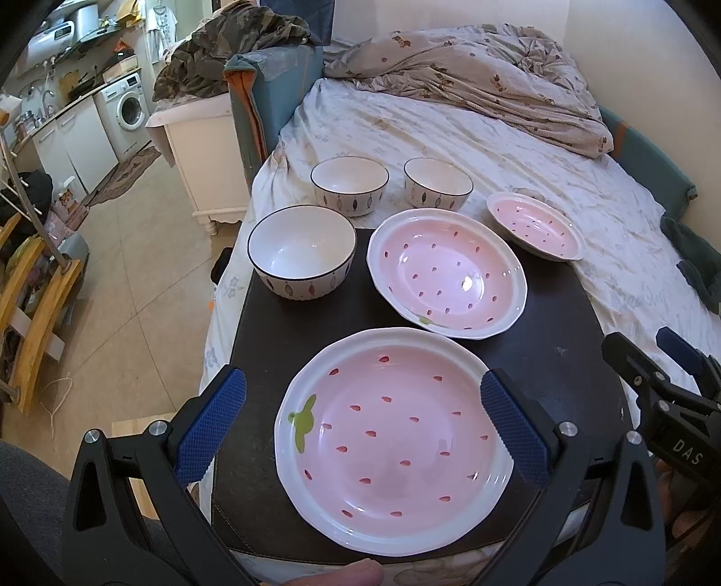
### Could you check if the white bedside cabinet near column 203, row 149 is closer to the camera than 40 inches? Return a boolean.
True

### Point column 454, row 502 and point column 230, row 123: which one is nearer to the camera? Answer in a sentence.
Weighing point column 454, row 502 against point column 230, row 123 for camera distance, the nearer is point column 454, row 502.

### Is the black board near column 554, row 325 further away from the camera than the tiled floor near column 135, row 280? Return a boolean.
False

